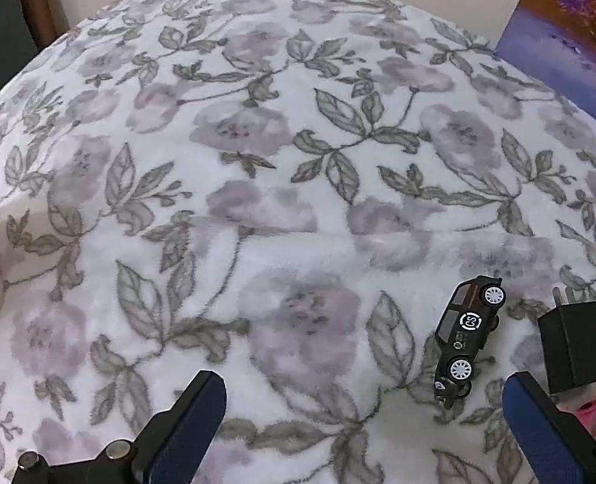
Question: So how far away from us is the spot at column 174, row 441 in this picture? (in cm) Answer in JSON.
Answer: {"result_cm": 7.7}

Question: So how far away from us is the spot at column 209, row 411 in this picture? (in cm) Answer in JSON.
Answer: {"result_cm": 10.1}

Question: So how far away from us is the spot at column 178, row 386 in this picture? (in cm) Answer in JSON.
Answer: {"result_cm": 17.2}

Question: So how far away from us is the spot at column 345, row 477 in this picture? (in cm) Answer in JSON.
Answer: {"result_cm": 15.0}

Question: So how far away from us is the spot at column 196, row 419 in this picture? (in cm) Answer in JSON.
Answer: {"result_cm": 9.1}

